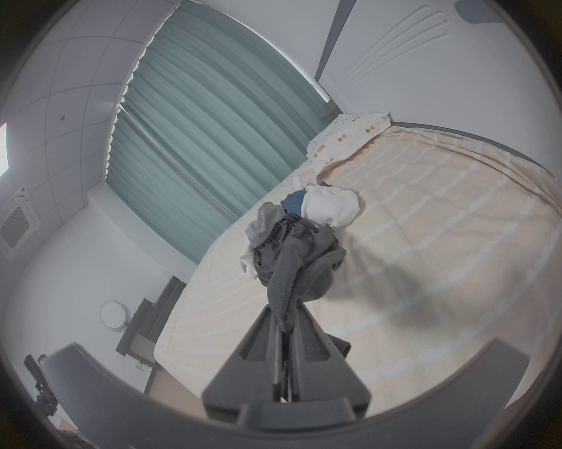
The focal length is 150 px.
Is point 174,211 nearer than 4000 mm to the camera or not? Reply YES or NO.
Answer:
YES
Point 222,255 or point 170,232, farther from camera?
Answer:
point 170,232
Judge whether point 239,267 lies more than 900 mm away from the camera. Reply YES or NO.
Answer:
NO
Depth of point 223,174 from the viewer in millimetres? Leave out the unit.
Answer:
1714
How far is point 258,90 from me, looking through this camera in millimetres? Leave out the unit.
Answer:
1159
